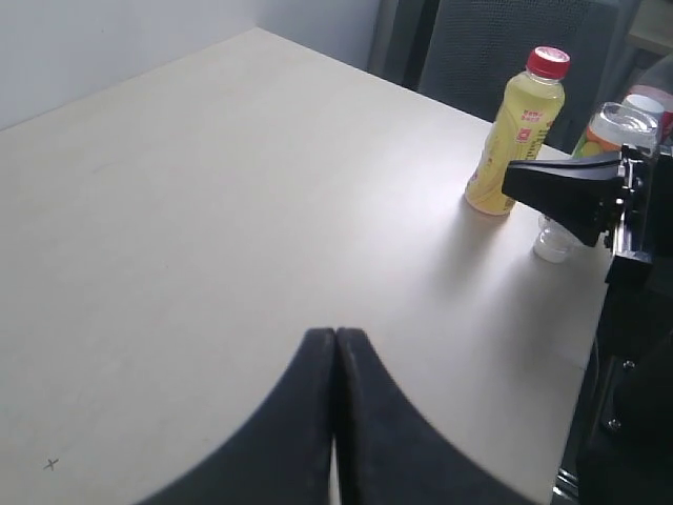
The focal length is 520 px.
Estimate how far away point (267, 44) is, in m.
0.929
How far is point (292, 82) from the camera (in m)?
0.835
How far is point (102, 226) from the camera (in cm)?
54.0
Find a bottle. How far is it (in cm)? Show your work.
Location: (533, 99)
Edge pixels: (478, 210), (557, 49)
Span in the image = √((557 − 478)² + (210 − 49)²) = 179 px
Actual span ≈ 19.8 cm
Distance = focal length × actual span ÷ span in the image = 520 × 19.8 ÷ 179 = 57.5 cm
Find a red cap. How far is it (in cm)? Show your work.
Location: (548, 62)
Edge pixels: (529, 56), (568, 69)
Span in the image = √((568 − 529)² + (69 − 56)²) = 41 px
Actual span ≈ 4.2 cm
Distance = focal length × actual span ÷ span in the image = 520 × 4.2 ÷ 41 = 53.3 cm
